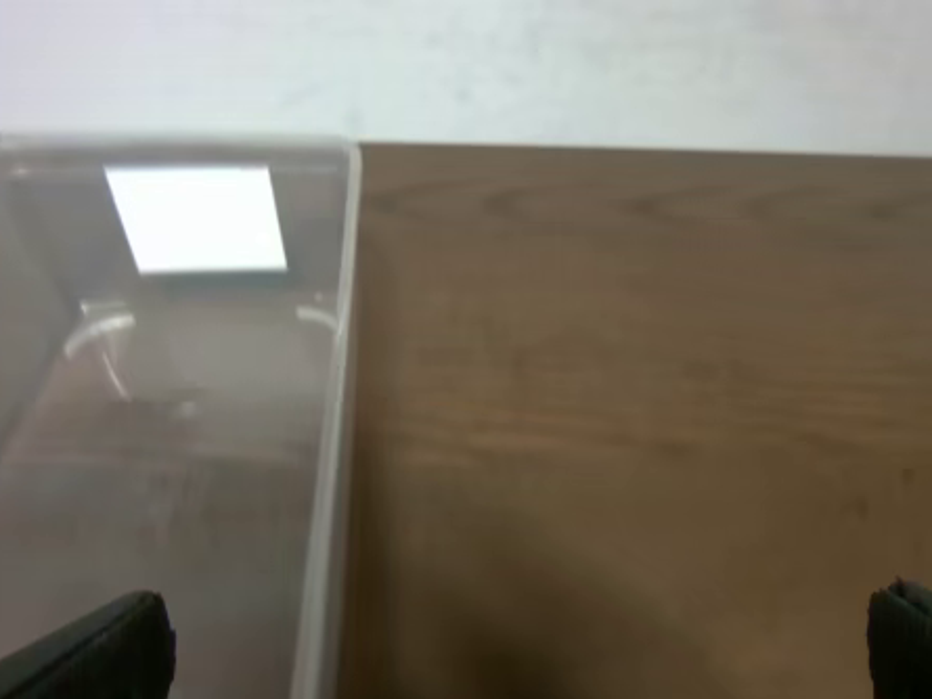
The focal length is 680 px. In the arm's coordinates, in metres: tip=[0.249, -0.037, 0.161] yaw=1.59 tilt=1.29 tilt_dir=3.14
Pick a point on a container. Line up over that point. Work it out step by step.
Container: at (112, 346)
Where the gripper would land: below the picture
Offset right in the picture ≈ -0.225 m
Offset up in the picture ≈ 0.236 m
Picture right, in the arm's axes = (cos(yaw), sin(yaw)) = (cos(1.59), sin(1.59)) = (-0.019, 1.000)
Picture up, in the arm's axes = (-sin(yaw), cos(yaw)) = (-1.000, -0.019)
Move = offset right × picture right + offset up × picture up = -0.225 × (-0.019, 1.000) + 0.236 × (-1.000, -0.019) = (-0.232, -0.229) m
Target = tip + move = (0.249, -0.037) + (-0.232, -0.229) = (0.017, -0.266) m
Length of the move = √((-0.232)² + (-0.229)²) = 0.326 m
Lined up before moving (within 0.02 m)? 0.326 ≥ 0.02, so no
